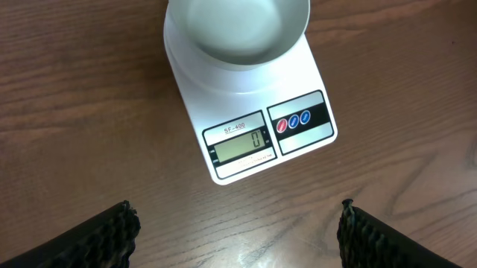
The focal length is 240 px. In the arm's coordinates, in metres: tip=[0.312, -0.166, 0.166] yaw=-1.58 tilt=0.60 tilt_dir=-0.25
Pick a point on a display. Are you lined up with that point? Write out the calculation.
Display: at (231, 149)
Spot straight below the gripper: (213, 184)
Gap right in the image ~ 0.017 m
Gap up in the image ~ 0.038 m
Image right, in the arm's axes = (cos(yaw), sin(yaw)) = (cos(-1.58), sin(-1.58)) = (-0.009, -1.000)
Image up, in the arm's axes = (-sin(yaw), cos(yaw)) = (1.000, -0.009)
Move = gap right * image right + gap up * image up = 0.017 * (-0.009, -1.000) + 0.038 * (1.000, -0.009) = (0.038, -0.017) m
New position = tip + move = (0.312, -0.166) + (0.038, -0.017) = (0.350, -0.183) m
Distance to move = sqrt(0.038**2 + (-0.017)**2) = 0.042 m
Lined up (within 0.02 m)? 0.042 >= 0.02, so no
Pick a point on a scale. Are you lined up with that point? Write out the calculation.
Scale: at (258, 109)
Spot straight below the gripper: (213, 184)
Gap right in the image ~ 0.045 m
Gap up in the image ~ 0.081 m
Image right, in the arm's axes = (cos(yaw), sin(yaw)) = (cos(-1.58), sin(-1.58)) = (-0.009, -1.000)
Image up, in the arm's axes = (-sin(yaw), cos(yaw)) = (1.000, -0.009)
Move = gap right * image right + gap up * image up = 0.045 * (-0.009, -1.000) + 0.081 * (1.000, -0.009) = (0.081, -0.046) m
New position = tip + move = (0.312, -0.166) + (0.081, -0.046) = (0.393, -0.212) m
Distance to move = sqrt(0.081**2 + (-0.046)**2) = 0.093 m
Lined up (within 0.02 m)? 0.093 >= 0.02, so no
